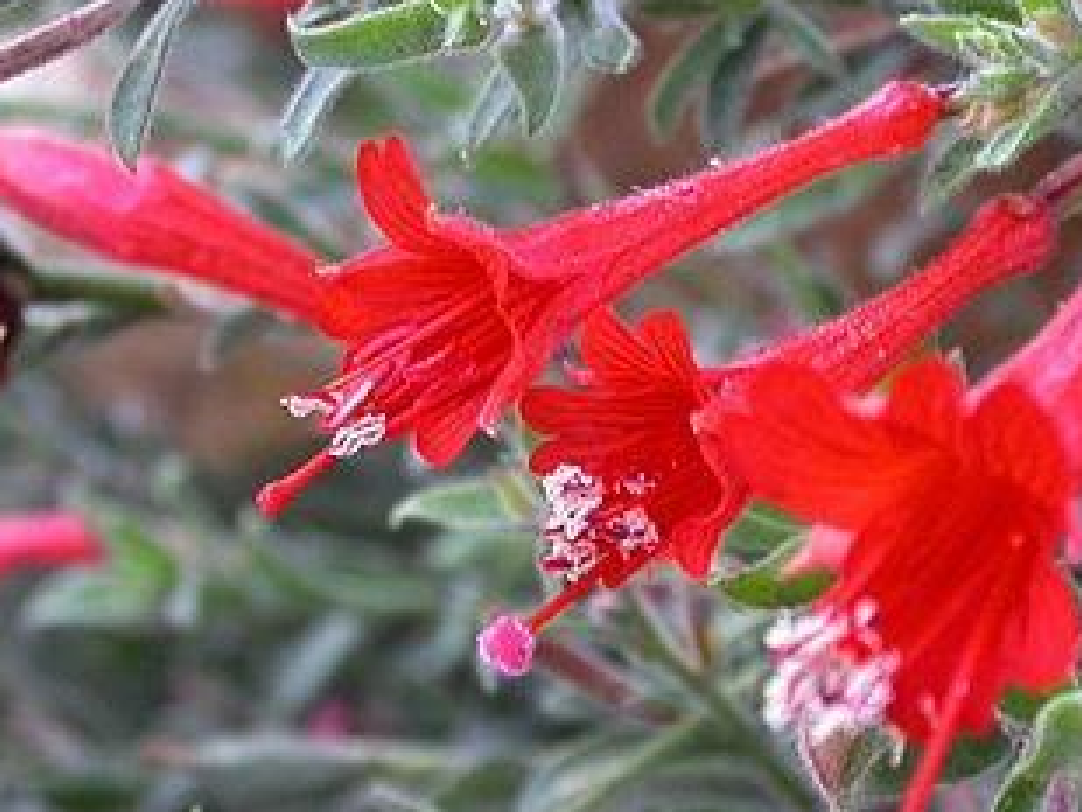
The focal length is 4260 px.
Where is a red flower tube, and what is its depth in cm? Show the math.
Pixel: (526, 285)
Opposite edges: (288, 404), (940, 96)
Apparent span = sqrt((940 - 288)^2 + (404 - 96)^2) = 721 px
True span: about 3.1 cm
Depth = focal length * true span / apparent span = 4260 * 3.1 / 721 = 18.3 cm
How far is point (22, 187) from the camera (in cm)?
21.4
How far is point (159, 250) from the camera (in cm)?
21.4
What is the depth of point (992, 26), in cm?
18.4
